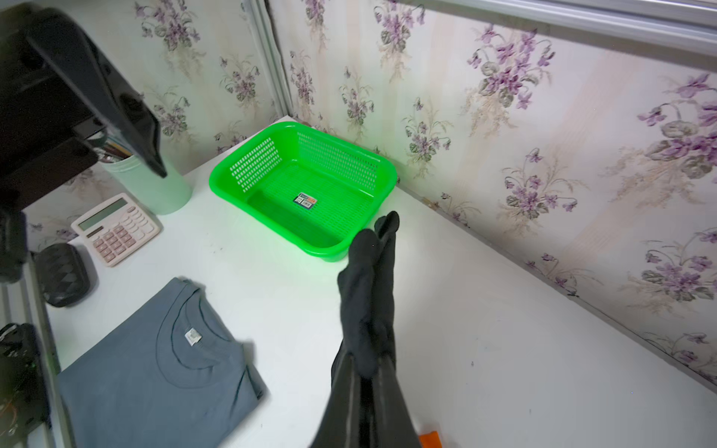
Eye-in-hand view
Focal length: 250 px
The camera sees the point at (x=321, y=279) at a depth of 50.6 cm.
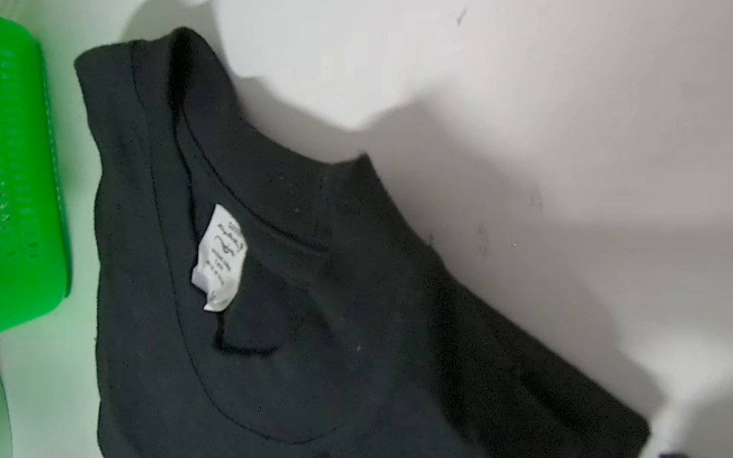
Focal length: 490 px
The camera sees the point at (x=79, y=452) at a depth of 43.3 cm.
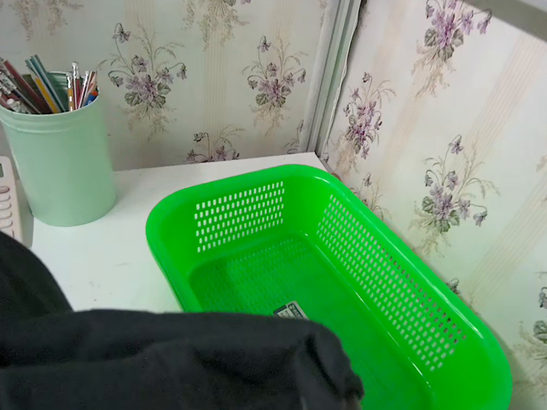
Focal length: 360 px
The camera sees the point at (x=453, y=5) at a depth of 45.5 cm.
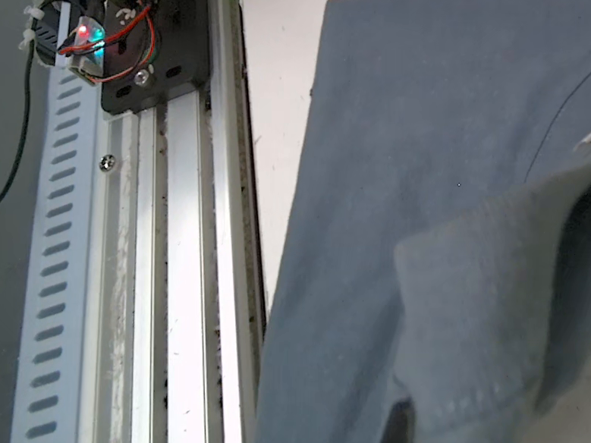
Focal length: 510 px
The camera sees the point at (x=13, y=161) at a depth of 38.7 cm.
